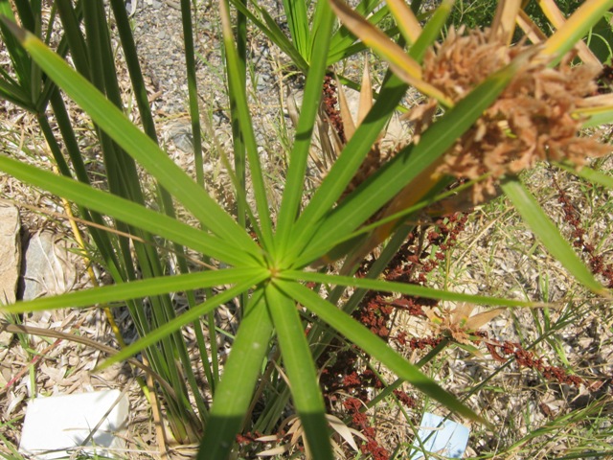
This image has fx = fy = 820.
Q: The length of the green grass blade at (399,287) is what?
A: That's around 153mm.
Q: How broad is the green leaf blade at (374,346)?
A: I'd estimate 11mm.
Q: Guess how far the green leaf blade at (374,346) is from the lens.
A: 490mm or so.
